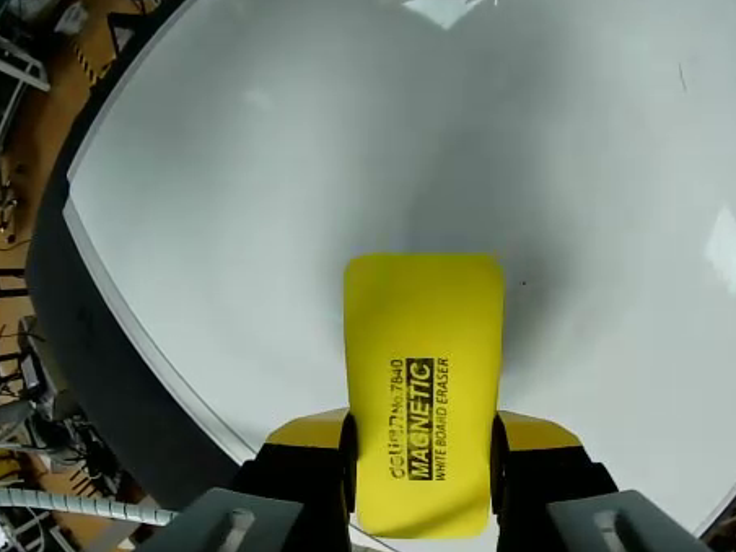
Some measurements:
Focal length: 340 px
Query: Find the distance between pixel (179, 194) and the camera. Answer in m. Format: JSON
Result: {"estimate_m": 0.172}
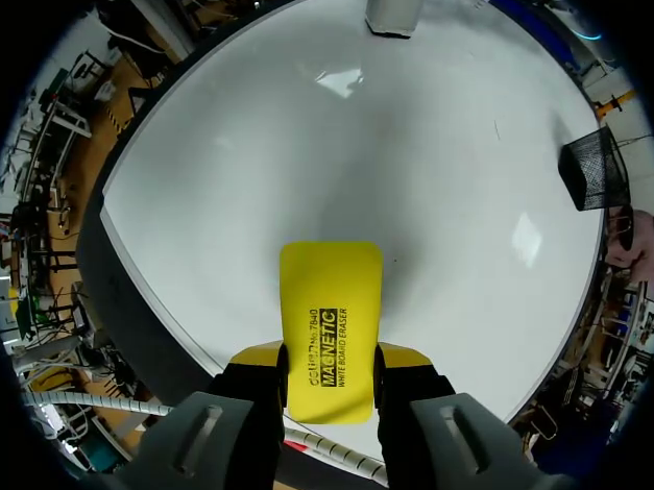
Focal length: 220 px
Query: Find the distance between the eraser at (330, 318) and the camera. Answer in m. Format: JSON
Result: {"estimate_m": 0.097}
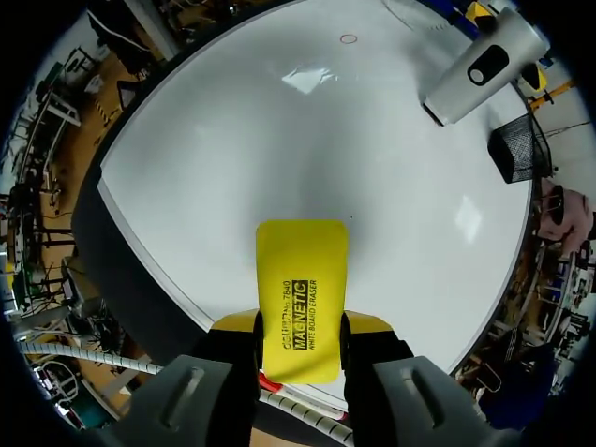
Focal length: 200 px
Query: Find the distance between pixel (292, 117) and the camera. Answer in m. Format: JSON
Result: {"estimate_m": 0.171}
